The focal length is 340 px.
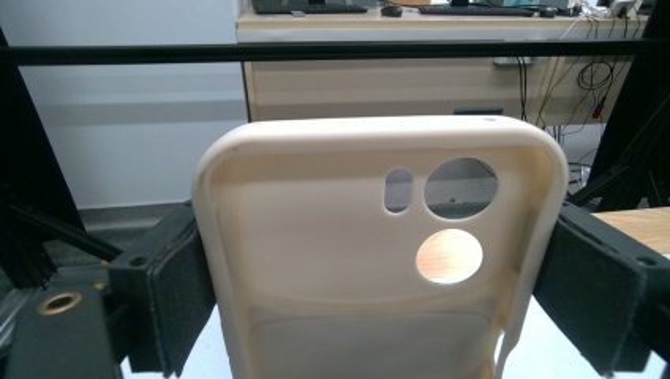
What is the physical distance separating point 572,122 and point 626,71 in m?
0.26

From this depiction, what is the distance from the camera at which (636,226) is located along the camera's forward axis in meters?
0.41

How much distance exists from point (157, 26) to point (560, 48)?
3.947 ft

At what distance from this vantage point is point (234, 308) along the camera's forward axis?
0.268ft

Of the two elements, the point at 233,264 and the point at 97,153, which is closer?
the point at 233,264

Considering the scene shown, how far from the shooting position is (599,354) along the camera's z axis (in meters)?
0.07

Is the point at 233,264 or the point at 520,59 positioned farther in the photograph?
the point at 520,59

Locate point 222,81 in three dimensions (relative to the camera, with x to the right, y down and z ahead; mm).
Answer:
(-395, -373, 1184)

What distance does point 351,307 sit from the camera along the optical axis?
0.09 meters

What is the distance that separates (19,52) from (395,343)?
1111mm

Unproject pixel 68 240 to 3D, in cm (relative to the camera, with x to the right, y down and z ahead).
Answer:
(-85.9, 16.7, 109.2)

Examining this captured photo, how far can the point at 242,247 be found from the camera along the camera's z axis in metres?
0.08

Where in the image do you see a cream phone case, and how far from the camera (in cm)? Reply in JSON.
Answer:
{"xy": [380, 253], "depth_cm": 8.1}

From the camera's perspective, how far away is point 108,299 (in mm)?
63

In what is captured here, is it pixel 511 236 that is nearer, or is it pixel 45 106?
pixel 511 236

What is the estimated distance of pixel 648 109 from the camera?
1131 mm

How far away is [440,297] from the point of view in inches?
3.41

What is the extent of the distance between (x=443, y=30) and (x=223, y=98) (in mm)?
812
